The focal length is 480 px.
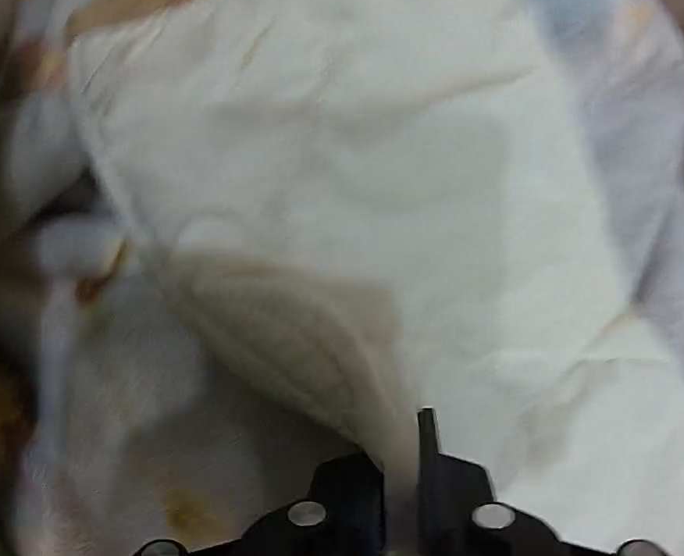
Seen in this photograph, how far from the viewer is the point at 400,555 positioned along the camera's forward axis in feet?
0.268

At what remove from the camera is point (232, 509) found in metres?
0.109

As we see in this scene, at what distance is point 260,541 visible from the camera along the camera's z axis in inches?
2.61

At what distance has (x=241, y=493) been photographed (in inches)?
4.41

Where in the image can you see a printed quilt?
(37, 383)

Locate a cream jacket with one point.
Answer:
[373,165]

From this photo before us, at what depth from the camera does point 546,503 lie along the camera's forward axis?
12.7 centimetres

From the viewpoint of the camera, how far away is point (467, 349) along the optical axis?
0.138m
